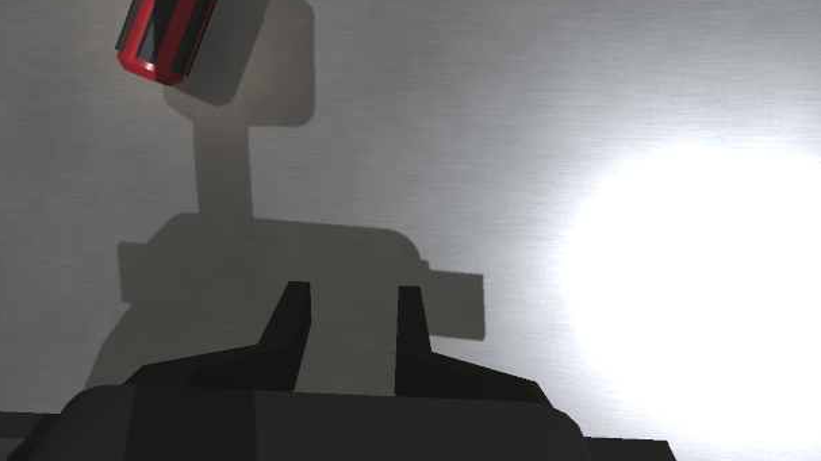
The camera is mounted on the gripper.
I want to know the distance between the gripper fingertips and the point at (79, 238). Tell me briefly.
My estimate: 13.3 centimeters.

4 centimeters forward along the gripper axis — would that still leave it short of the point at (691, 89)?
Yes

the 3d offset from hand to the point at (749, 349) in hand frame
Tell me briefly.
Should be 11.0 centimeters right, 3.2 centimeters down and 2.6 centimeters forward.

